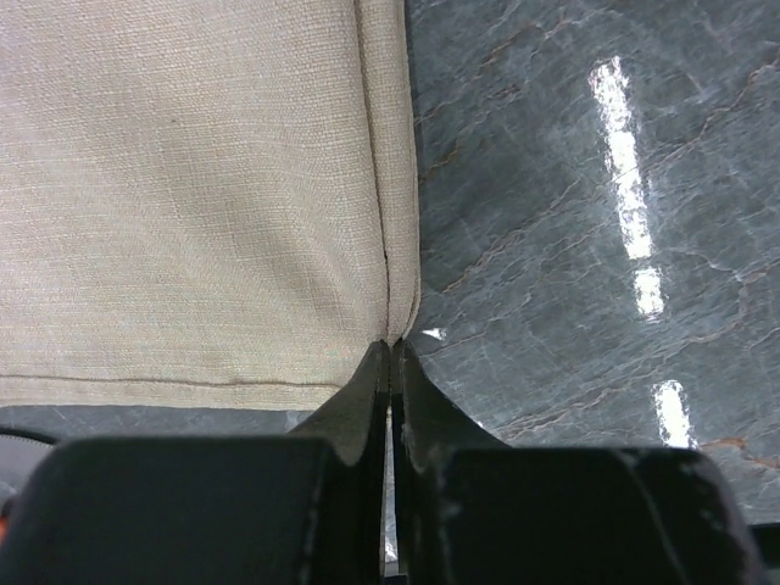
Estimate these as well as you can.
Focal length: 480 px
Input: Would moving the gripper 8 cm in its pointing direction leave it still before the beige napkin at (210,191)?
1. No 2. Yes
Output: 1
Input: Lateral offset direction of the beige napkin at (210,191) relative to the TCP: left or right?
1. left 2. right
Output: 1
